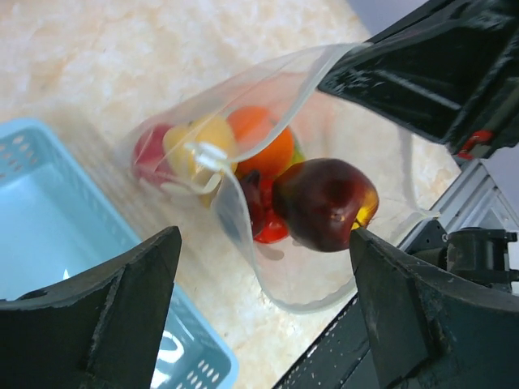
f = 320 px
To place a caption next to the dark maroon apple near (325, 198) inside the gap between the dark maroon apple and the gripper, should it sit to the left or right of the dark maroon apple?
Left.
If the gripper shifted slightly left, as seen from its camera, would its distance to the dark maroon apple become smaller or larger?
Larger.
